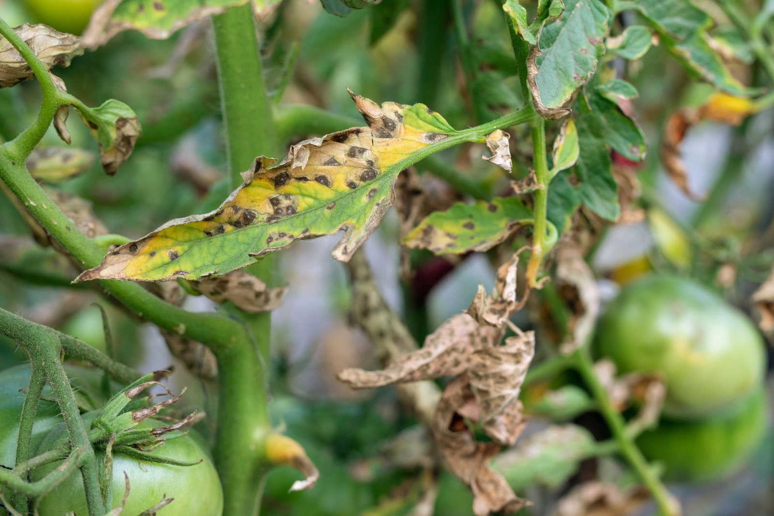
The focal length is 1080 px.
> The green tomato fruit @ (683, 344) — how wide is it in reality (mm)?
approx. 74 mm
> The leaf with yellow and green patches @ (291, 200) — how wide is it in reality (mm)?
approx. 30 mm
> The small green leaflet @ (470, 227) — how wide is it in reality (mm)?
approx. 14 mm
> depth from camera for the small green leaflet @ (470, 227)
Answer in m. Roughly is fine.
approx. 0.32 m
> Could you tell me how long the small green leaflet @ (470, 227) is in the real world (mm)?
approx. 38 mm
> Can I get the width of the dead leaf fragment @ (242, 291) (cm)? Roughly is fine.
approx. 1 cm
